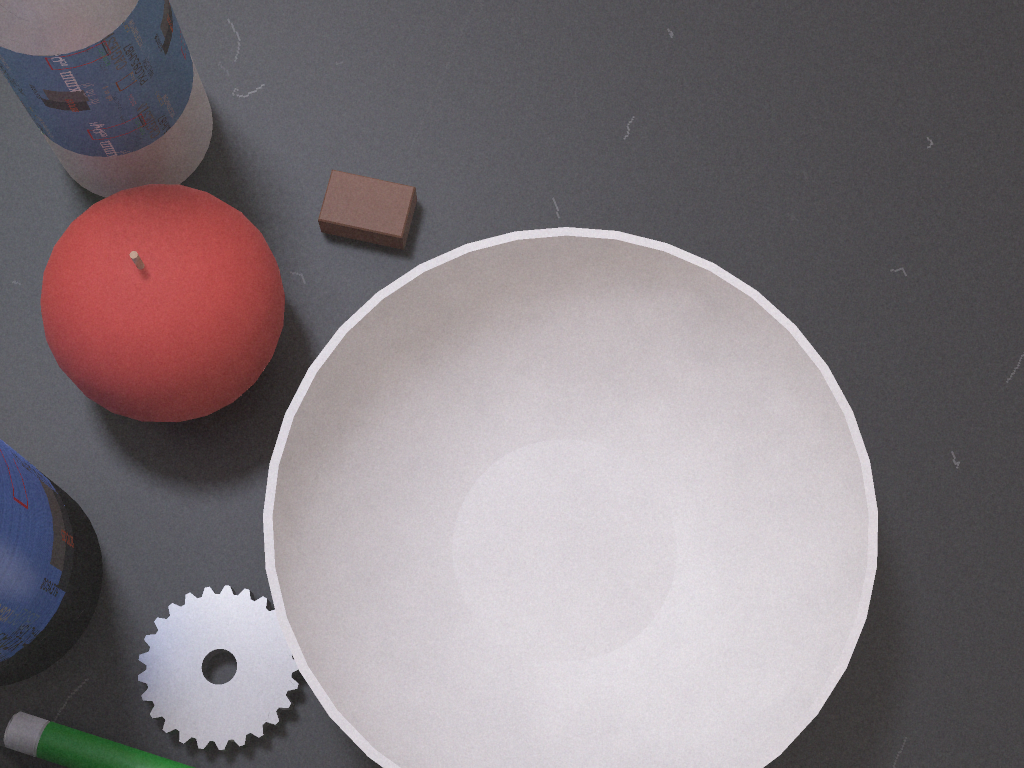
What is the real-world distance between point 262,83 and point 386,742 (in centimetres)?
26.0

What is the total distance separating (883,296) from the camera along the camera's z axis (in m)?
0.60

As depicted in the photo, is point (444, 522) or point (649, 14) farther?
point (649, 14)

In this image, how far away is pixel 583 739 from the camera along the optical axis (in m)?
0.54

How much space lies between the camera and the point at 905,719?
555 millimetres

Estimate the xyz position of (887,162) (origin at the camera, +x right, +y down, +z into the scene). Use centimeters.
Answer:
(14.1, -8.3, 61.2)

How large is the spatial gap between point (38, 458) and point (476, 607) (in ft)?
0.54

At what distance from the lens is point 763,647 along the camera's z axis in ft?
1.76

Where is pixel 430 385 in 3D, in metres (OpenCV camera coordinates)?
(-0.028, 0.001, 0.566)

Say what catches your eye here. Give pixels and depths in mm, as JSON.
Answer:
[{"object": "gear", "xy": [191, 656], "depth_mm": 551}, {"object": "bowl", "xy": [570, 514], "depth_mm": 571}]

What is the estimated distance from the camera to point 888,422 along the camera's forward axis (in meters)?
0.58

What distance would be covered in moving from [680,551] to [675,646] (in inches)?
1.31

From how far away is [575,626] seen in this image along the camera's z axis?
0.56 m

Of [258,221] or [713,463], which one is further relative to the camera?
[258,221]

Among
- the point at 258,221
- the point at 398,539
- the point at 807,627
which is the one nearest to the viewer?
the point at 807,627

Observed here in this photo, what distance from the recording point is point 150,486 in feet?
1.89

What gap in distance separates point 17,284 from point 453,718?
0.747 ft

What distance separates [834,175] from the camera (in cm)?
61.1
